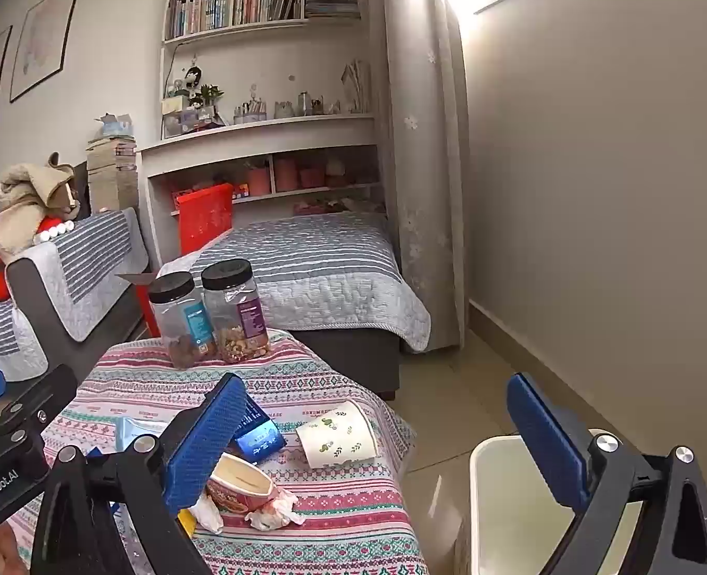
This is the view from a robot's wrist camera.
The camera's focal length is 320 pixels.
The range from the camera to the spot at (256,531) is 25.8 cm.
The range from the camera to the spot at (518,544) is 34.0 cm.
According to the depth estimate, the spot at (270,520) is 25.6 cm from the camera.
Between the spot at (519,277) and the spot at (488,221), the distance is 20.7 cm.
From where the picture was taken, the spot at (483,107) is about 77.7 cm away.
